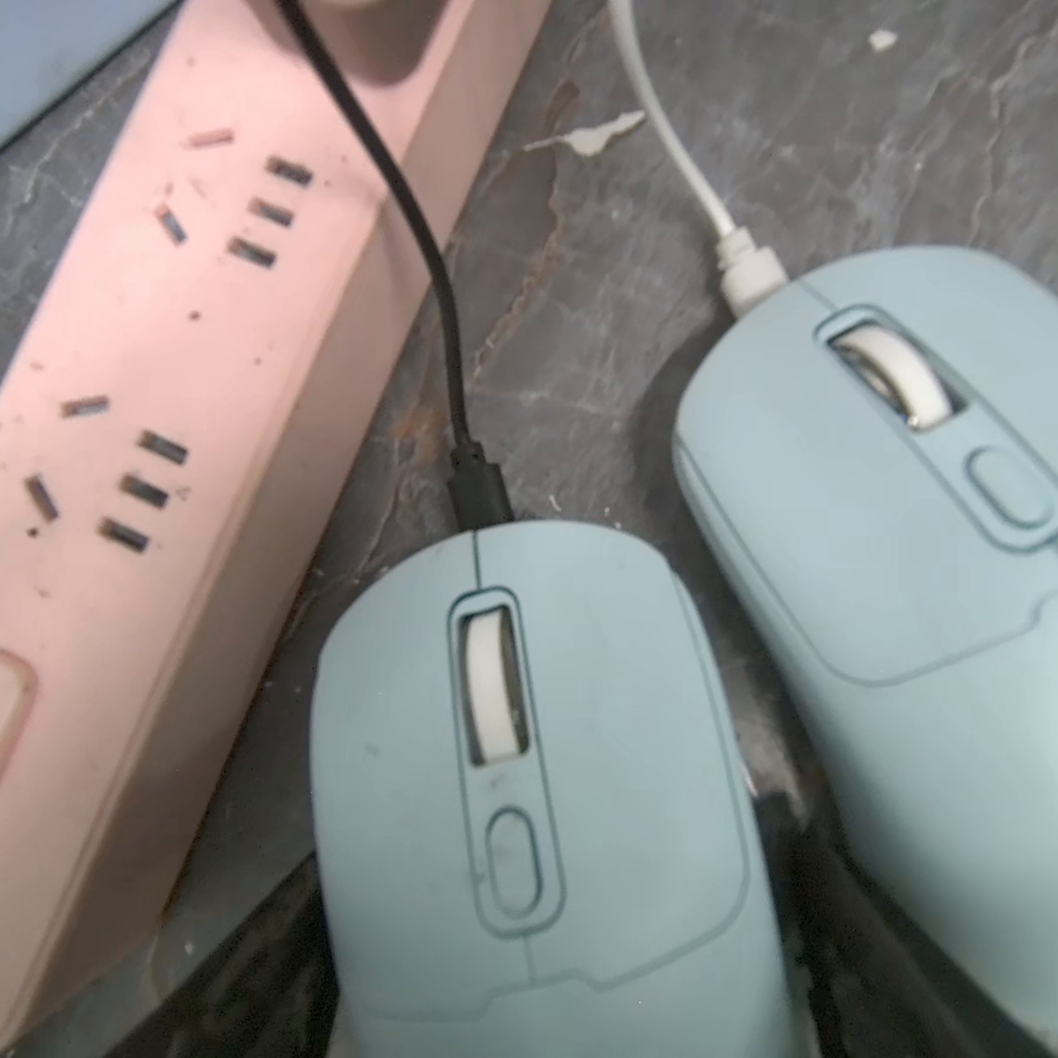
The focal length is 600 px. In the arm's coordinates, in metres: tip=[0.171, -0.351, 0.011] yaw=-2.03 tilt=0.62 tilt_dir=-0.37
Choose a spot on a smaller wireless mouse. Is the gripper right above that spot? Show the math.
Smaller wireless mouse: pixel (524, 770)
Going straight down, the gripper lands at: (569, 868)
Error right in the image ≈ -0.003 m
Error up in the image ≈ 0.021 m
Image right, in the arm's axes = (cos(yaw), sin(yaw)) = (cos(-2.03), sin(-2.03)) = (-0.443, -0.896)
Image up, in the arm's axes = (-sin(yaw), cos(yaw)) = (0.896, -0.443)
Move = error right * image right + error up * image up = -0.003 * (-0.443, -0.896) + 0.021 * (0.896, -0.443) = (0.020, -0.007) m
New position = tip + move = (0.171, -0.351) + (0.020, -0.007) = (0.191, -0.358) m
Distance to move = sqrt(0.020^2 + (-0.007)^2) = 0.021 m
Lined up (within 0.02 m)? 0.021 >= 0.02, so no
